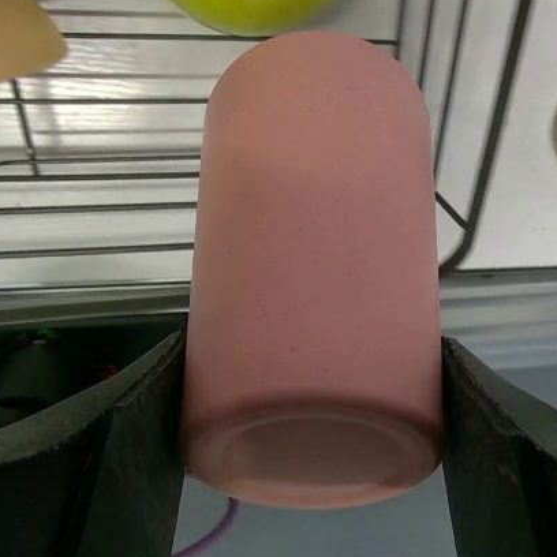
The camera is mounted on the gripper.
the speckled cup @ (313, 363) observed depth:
10.2 cm
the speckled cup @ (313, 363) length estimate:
12.2 cm
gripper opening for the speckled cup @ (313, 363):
5.6 cm
